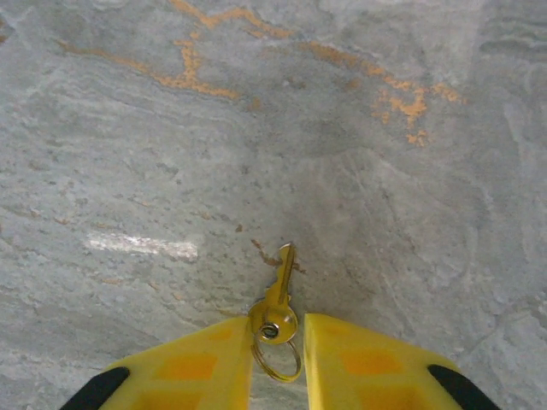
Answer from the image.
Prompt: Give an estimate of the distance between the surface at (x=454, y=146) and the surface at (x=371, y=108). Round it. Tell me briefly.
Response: Close to 2cm.

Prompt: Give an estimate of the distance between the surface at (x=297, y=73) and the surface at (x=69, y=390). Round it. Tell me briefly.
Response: Close to 12cm.

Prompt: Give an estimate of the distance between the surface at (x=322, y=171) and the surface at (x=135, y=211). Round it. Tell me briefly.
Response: Close to 5cm.

